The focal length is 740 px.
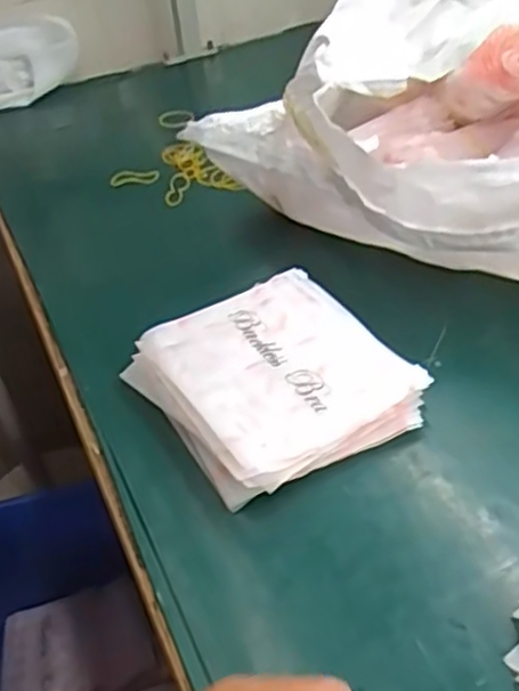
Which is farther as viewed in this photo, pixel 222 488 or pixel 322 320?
pixel 322 320

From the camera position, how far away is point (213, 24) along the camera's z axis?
1410 mm

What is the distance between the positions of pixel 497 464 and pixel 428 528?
86mm

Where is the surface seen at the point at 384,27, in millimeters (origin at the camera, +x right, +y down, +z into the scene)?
(116, -292, 699)

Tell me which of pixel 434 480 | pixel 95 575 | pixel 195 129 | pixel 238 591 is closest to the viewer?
pixel 238 591

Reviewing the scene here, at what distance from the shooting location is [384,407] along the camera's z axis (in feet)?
1.739

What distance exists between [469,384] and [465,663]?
23.8 centimetres

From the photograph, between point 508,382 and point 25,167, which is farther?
point 25,167

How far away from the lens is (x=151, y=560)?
1.565ft

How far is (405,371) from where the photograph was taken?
1.787 feet

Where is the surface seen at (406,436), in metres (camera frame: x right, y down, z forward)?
(0.108, 0.067, 0.537)

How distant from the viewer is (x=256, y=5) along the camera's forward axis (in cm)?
141.9

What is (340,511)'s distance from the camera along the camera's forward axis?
0.497 m

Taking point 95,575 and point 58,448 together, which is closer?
point 95,575

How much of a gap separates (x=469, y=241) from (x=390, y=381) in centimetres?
14.6

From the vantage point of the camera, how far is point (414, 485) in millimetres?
503

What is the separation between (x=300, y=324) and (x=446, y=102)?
0.345m

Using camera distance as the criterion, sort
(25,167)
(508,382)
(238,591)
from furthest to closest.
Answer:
(25,167) → (508,382) → (238,591)

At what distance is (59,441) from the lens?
154.8cm

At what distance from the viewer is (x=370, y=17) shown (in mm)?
717

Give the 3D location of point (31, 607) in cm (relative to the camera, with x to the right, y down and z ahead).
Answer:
(-40.8, 47.0, 131.6)

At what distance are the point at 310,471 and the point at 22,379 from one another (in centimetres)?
112.0

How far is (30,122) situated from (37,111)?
0.021 meters
